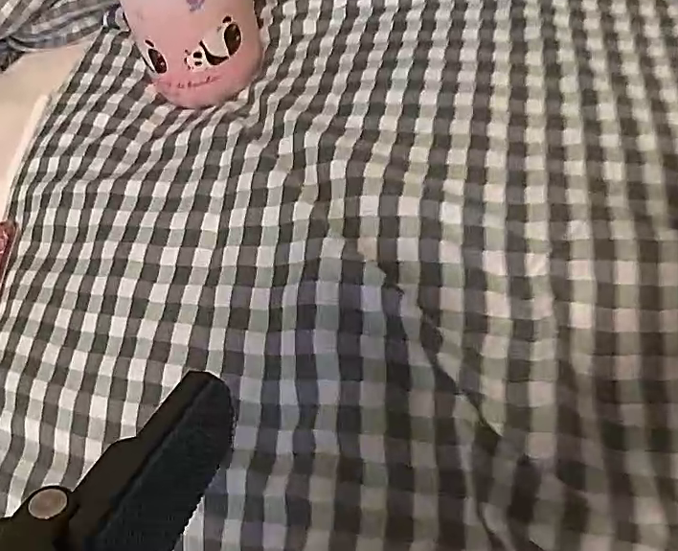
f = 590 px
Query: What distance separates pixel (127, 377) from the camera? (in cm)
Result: 25.6 centimeters
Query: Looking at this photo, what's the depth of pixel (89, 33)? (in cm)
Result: 44.0 centimeters
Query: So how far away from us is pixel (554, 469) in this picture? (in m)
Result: 0.185 meters
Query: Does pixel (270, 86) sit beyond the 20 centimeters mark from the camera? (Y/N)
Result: Y
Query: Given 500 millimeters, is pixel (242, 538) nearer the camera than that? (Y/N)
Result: Y
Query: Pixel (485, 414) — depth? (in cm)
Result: 20.0 centimeters
